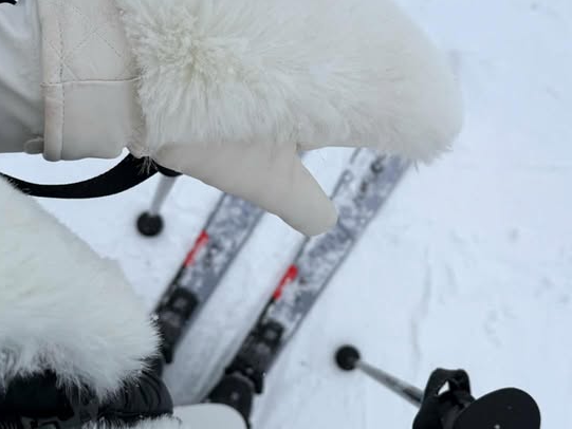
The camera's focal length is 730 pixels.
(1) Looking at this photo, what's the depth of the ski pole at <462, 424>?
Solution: 636 mm
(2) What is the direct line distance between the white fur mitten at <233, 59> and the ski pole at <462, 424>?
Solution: 362 mm
